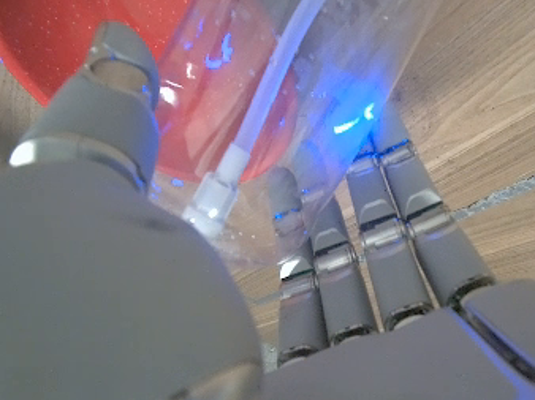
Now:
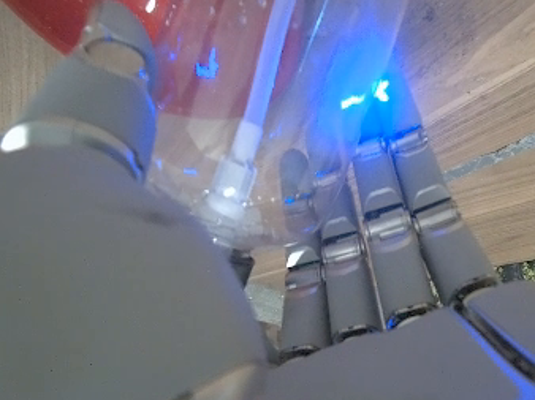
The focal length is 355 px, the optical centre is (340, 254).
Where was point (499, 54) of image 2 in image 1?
[460, 126]
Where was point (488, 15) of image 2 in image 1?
[447, 95]
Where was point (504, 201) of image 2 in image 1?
[480, 250]
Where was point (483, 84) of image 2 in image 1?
[450, 150]
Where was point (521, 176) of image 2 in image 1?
[493, 227]
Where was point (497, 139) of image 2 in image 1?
[468, 196]
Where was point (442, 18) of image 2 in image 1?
[408, 98]
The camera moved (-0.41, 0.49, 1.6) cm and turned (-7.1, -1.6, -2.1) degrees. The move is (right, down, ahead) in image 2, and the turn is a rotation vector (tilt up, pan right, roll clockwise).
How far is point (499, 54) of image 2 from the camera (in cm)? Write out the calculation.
In image 1: (460, 126)
Lens distortion: small, but non-square pixels can throw off triangulation
Depth by eye ≈ 23.9 cm
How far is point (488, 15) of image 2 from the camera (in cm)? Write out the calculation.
In image 1: (447, 95)
Lens distortion: small, but non-square pixels can throw off triangulation
Depth by eye ≈ 21.7 cm
